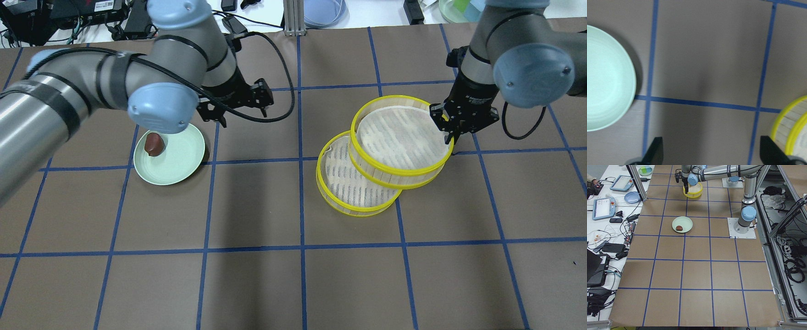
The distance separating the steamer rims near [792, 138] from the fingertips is 223 millimeters.
